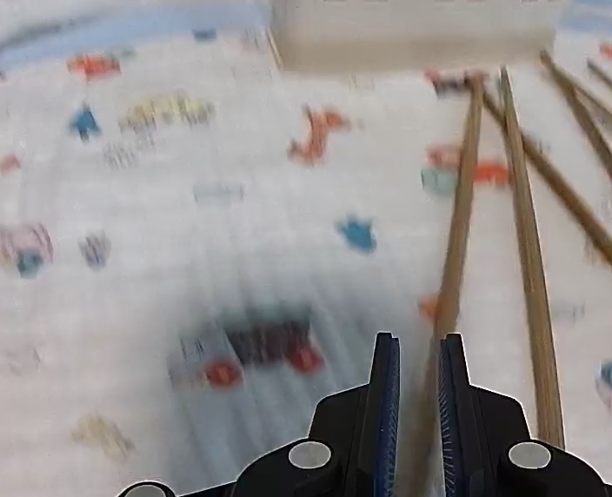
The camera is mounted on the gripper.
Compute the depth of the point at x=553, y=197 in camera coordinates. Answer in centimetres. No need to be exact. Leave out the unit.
23
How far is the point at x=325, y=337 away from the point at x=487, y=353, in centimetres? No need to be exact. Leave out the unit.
6
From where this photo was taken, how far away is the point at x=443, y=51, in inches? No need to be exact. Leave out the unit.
12
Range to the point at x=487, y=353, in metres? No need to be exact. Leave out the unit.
0.18
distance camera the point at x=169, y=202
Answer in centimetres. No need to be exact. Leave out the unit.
23
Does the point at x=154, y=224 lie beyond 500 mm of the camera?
no
